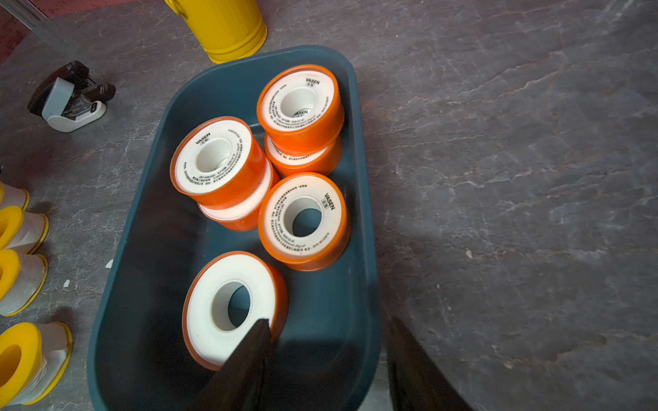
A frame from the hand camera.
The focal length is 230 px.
Q1. What is the current distance between the fingertips and the orange sealing-tape roll @ [293, 106], in centimetres? Format: JSON
A1. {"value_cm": 16.8}

